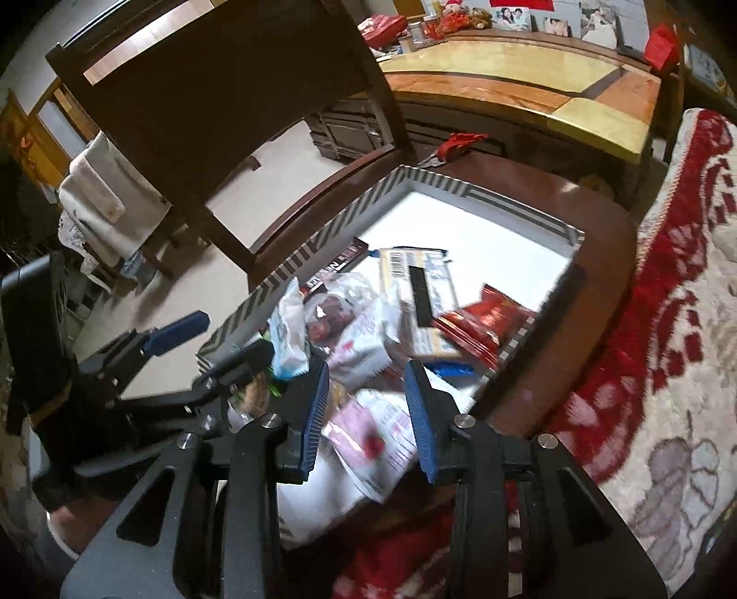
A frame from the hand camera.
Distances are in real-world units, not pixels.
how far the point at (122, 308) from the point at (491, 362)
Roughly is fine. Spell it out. Two hundred forty-four centimetres
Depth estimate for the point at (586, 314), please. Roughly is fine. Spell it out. Eighteen centimetres
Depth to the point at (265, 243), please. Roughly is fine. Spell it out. Forty centimetres
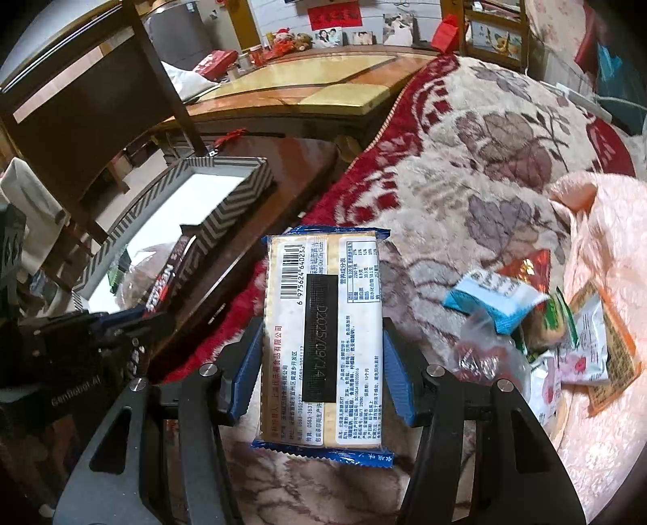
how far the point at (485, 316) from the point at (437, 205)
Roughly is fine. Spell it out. Fifteen centimetres
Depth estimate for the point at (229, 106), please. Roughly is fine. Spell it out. Sixty-four centimetres
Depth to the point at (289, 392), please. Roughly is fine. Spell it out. Ten centimetres
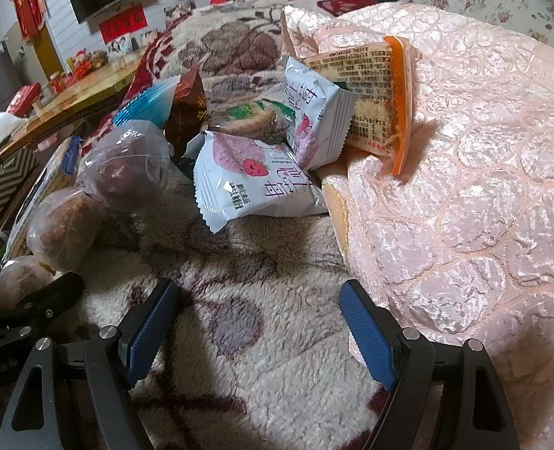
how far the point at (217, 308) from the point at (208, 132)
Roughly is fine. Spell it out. Eight centimetres
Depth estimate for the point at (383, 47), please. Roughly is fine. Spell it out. Eight centimetres
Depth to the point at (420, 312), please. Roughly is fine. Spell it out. Eight centimetres
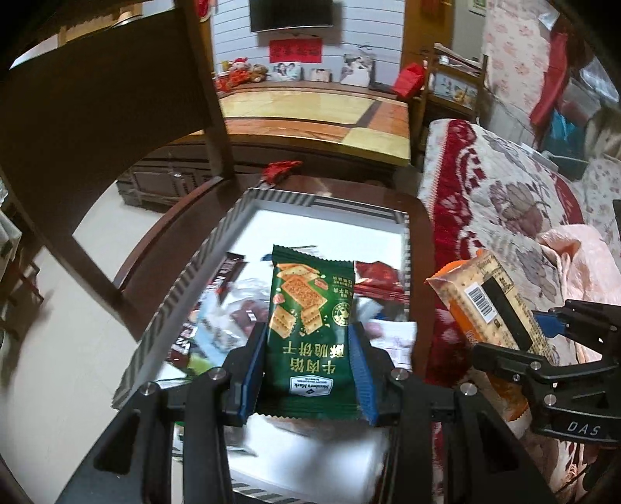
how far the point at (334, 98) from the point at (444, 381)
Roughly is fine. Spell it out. One hundred nine centimetres
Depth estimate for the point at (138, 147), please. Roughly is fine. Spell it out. Twenty-three centimetres
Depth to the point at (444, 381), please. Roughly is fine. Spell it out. Twenty centimetres
